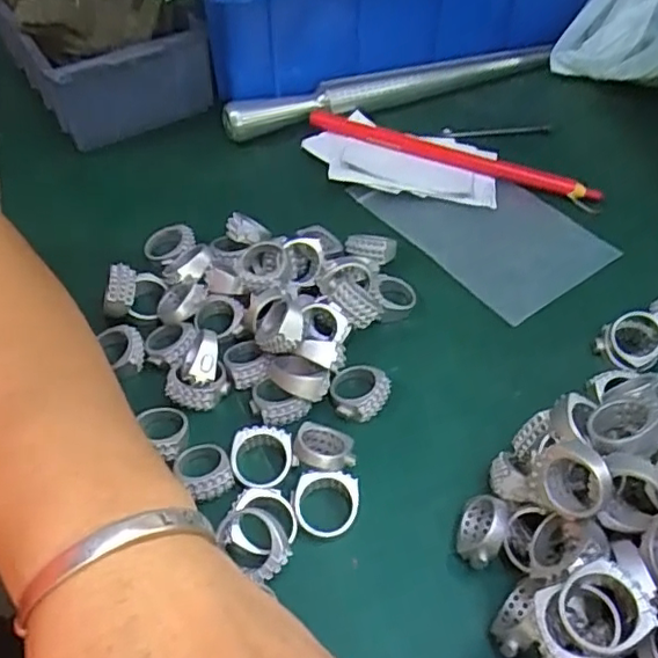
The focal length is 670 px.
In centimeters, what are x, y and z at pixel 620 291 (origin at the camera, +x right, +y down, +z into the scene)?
(13.7, -1.8, 31.3)

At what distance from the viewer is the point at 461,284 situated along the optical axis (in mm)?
318

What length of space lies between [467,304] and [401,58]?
17.3 cm

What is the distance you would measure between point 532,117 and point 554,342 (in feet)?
0.56

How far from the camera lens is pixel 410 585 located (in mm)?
228

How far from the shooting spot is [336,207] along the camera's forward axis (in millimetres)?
356

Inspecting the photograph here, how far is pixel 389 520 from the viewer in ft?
0.80

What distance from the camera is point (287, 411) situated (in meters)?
0.27

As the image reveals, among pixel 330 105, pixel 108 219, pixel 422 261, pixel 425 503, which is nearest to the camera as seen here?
pixel 425 503

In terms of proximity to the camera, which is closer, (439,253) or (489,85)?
(439,253)

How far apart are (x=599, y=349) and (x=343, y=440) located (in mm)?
123

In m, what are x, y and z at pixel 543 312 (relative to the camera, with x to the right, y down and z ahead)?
(0.099, -0.008, 0.307)

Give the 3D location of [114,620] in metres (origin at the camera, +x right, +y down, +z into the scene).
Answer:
(-0.051, 0.069, 0.157)

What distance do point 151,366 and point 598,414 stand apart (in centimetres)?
18.0

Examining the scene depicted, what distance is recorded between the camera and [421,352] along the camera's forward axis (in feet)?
0.96

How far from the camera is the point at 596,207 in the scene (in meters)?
0.35

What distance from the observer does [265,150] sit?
15.26 inches

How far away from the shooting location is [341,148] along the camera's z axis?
0.37 m

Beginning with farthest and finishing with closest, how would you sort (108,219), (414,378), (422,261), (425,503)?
(108,219), (422,261), (414,378), (425,503)

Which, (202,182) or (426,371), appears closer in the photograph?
(426,371)

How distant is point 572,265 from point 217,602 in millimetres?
236

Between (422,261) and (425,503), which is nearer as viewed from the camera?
(425,503)
